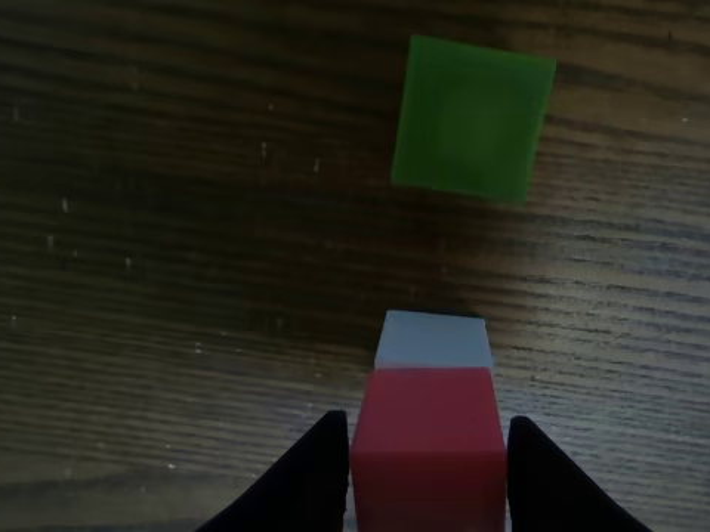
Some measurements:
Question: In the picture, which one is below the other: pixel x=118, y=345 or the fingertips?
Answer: the fingertips

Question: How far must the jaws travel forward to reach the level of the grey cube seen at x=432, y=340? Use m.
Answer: 0.02

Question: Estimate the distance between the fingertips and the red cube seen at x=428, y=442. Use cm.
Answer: 2

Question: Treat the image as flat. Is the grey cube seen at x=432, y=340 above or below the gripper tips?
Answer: above

